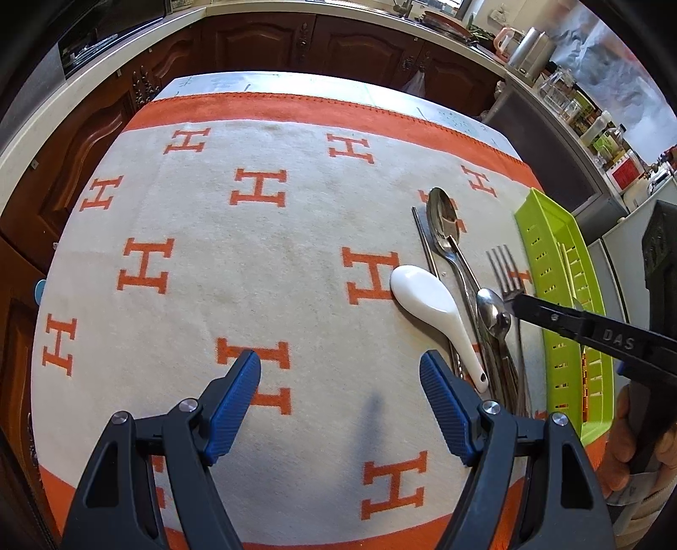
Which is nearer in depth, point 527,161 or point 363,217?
Point 363,217.
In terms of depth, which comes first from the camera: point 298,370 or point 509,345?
Point 298,370.
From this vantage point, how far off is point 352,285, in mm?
183 mm.
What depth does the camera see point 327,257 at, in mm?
188 mm.
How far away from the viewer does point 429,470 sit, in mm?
140 mm.
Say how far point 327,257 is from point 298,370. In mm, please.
82 mm.
